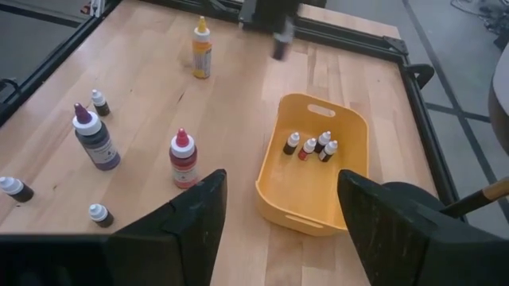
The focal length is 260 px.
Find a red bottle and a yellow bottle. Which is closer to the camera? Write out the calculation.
Red bottle: at (183, 148), depth ≈ 30.3 cm
Yellow bottle: at (202, 44), depth ≈ 45.7 cm
Compare the depths: 30.3 < 45.7
Closer to the camera: red bottle
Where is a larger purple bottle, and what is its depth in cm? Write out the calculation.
Pixel: (92, 134)
Endpoints: (81, 144), (106, 128)
Span in pixels = √((106 - 81)² + (144 - 128)²) = 30 px
Physical span ≈ 3.5 cm
Distance = focal length · physical span / span in pixels = 260 · 3.5 / 30 = 30.3 cm
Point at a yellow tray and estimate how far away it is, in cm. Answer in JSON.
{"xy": [297, 199], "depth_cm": 39.4}
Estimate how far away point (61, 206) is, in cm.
33.2
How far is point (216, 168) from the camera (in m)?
0.40
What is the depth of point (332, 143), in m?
0.42
